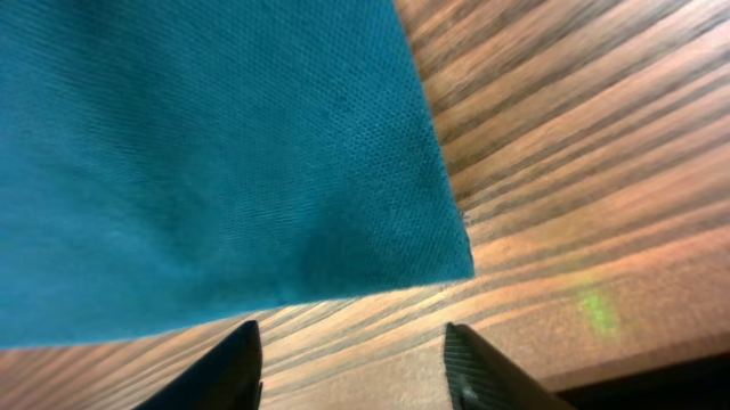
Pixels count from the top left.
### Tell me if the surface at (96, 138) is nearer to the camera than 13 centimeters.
Yes

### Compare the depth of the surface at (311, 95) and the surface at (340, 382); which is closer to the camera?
The surface at (311, 95)

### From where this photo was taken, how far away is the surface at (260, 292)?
13 centimeters

